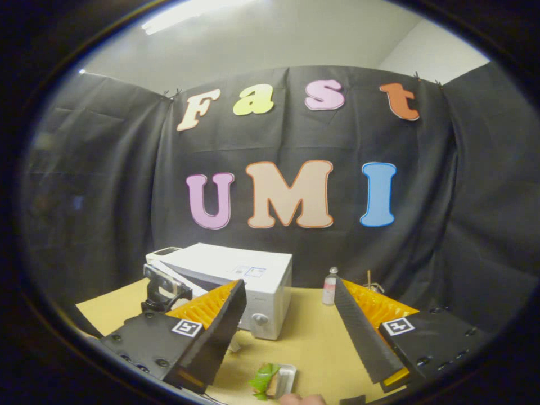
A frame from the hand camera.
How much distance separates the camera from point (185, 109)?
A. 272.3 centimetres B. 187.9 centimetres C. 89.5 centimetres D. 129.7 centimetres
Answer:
C.
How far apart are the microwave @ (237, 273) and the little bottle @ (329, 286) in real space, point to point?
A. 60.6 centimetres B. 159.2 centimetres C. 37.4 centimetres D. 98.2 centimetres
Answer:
C.
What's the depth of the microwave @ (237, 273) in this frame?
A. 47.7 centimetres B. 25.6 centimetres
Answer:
A.
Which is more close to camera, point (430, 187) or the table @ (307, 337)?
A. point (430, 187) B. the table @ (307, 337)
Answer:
B.
